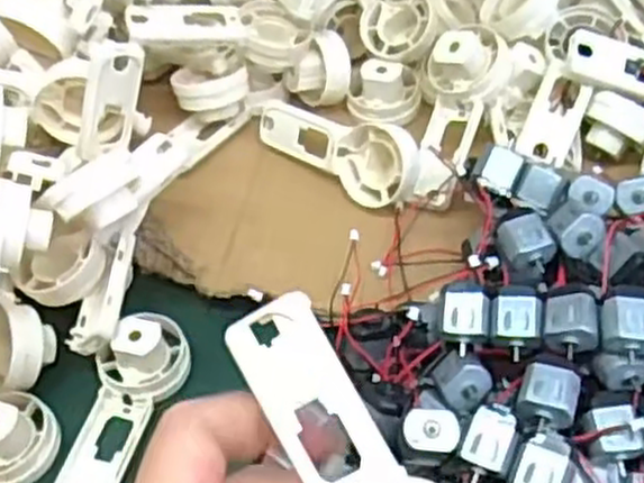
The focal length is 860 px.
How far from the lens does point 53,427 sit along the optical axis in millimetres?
363

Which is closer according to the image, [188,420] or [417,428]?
[188,420]

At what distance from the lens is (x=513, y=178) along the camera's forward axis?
1.232 feet

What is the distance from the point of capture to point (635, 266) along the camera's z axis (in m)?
0.328

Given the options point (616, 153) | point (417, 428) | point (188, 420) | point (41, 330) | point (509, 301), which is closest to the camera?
point (188, 420)

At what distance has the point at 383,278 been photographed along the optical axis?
1.296 feet

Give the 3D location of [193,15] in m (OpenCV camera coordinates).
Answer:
(-0.064, -0.113, 0.431)

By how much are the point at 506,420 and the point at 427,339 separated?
0.056m

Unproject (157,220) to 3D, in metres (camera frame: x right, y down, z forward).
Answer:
(-0.082, -0.010, 0.431)

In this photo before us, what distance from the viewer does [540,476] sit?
0.930 feet

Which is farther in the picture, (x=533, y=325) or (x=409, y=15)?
(x=409, y=15)

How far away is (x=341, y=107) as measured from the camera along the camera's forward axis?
18.59 inches

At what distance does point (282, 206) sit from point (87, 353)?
0.388 feet

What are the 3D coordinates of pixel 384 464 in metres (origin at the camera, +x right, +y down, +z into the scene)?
(0.016, 0.057, 0.221)

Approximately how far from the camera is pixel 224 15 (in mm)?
432

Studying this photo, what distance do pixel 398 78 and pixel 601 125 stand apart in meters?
0.106

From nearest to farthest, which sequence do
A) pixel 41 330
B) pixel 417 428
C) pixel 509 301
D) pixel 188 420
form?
pixel 188 420 < pixel 417 428 < pixel 509 301 < pixel 41 330

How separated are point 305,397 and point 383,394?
0.113 m

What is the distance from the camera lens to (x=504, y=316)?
324mm

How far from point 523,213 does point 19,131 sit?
0.707 feet

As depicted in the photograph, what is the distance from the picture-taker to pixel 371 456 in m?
0.220

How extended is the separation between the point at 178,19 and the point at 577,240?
22.1cm

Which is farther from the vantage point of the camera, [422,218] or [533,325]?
[422,218]
